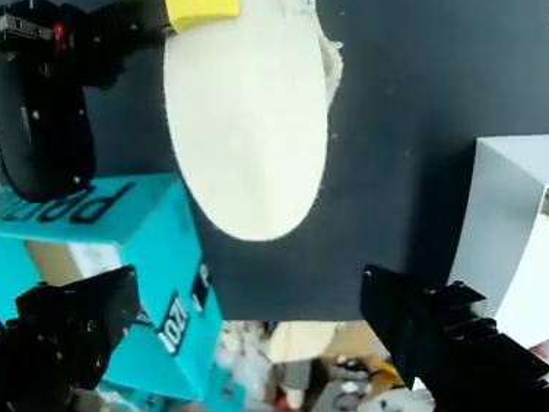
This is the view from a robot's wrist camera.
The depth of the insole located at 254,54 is 141 millimetres.
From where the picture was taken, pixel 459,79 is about 293 millimetres away.
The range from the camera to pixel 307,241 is 412 millimetres.
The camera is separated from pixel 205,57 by 141 millimetres.
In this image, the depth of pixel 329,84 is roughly 220 millimetres.
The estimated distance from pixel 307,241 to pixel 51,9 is 377 millimetres.
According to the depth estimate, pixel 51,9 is 101 millimetres from the camera.
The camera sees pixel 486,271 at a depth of 316 millimetres.
